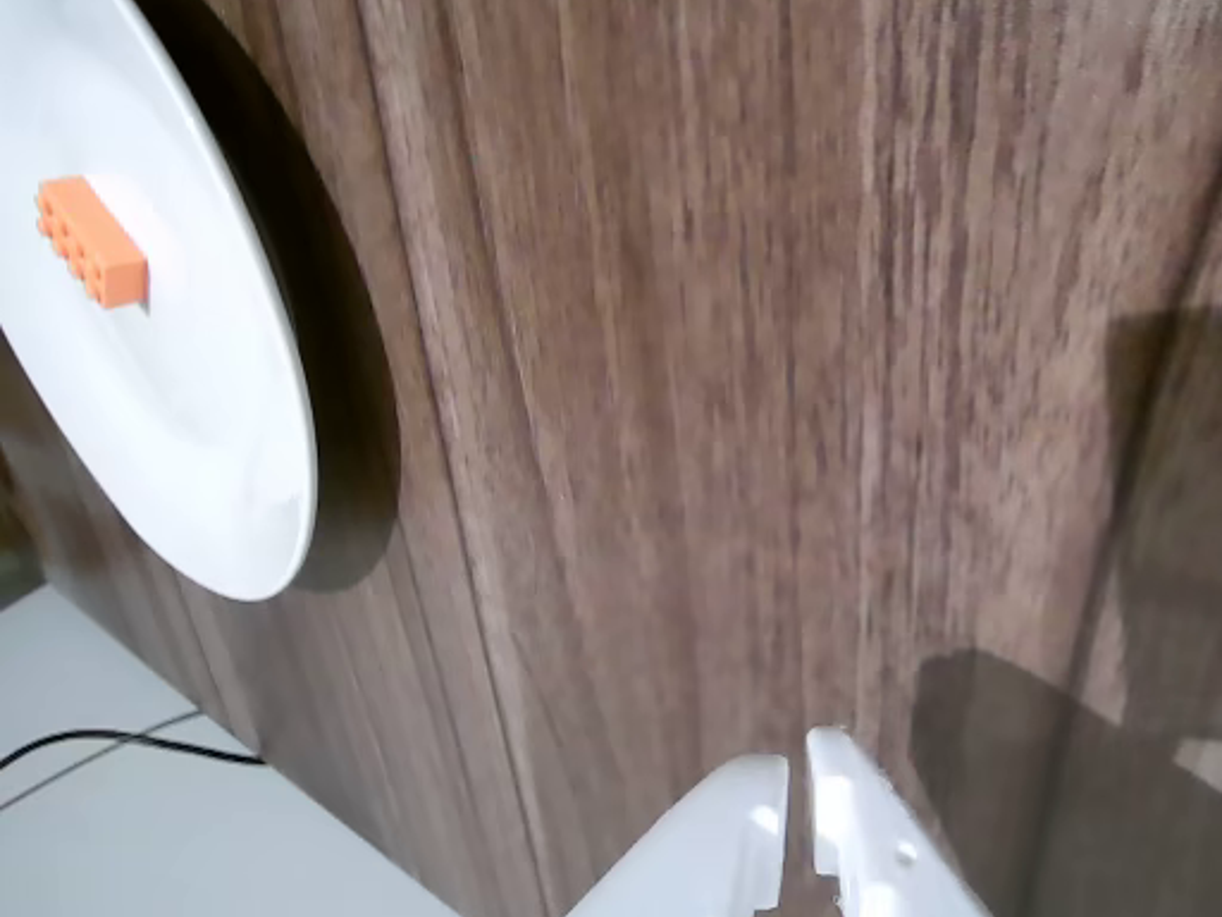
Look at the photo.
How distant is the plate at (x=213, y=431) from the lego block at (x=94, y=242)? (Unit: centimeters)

5.5

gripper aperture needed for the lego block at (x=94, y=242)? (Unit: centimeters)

1.7

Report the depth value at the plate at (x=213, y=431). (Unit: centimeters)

23.2

